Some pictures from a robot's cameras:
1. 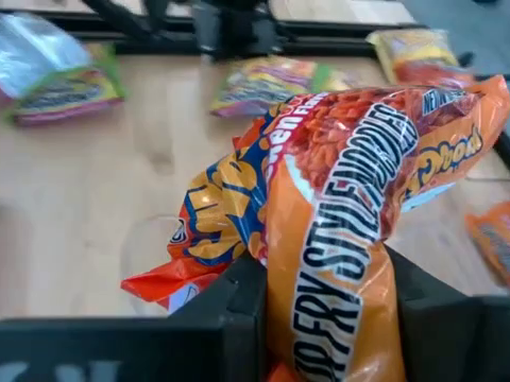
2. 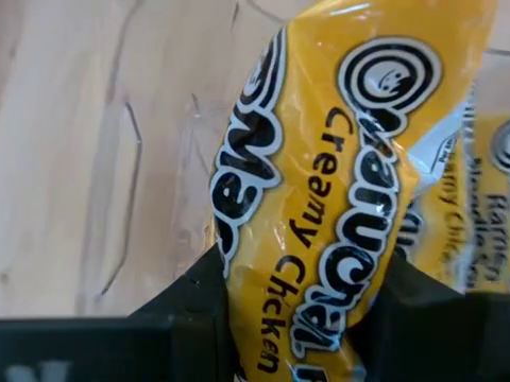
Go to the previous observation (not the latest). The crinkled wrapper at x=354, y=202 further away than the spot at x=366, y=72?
no
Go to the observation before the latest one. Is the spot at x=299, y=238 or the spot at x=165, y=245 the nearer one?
spot at x=299, y=238
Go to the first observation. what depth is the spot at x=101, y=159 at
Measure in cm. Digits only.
40.2
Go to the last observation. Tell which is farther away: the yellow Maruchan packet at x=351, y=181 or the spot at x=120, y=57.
spot at x=120, y=57
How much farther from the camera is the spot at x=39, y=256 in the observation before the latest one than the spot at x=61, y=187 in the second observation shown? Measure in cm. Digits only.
11.6
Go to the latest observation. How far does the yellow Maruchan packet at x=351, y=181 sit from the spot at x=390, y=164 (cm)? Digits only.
0.8
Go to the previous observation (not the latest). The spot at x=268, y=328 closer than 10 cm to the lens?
yes
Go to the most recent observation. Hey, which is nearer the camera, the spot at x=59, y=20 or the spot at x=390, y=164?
spot at x=390, y=164
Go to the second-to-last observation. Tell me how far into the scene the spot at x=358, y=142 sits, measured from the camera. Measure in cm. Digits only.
7.2
